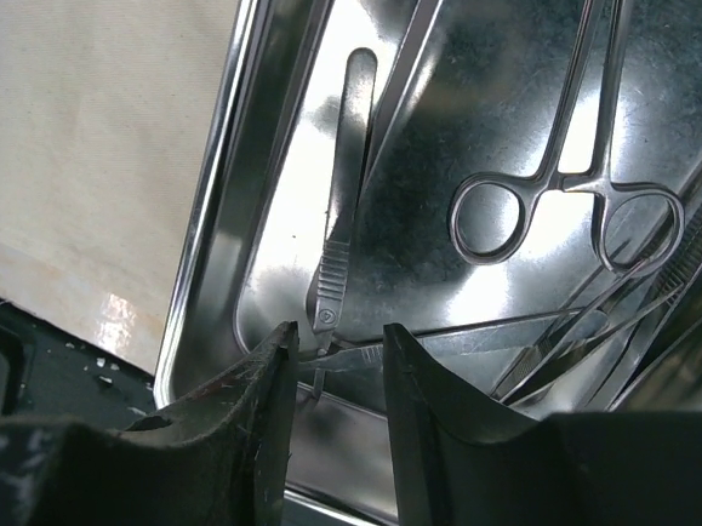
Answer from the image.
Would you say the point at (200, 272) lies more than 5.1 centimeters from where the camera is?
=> yes
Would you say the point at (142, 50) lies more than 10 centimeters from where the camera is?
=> yes
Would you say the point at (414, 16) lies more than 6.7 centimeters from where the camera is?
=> yes
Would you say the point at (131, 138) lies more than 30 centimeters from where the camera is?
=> no
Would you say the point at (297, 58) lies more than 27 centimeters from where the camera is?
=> no
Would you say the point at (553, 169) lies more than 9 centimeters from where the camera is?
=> yes
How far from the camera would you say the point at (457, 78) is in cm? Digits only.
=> 13.4
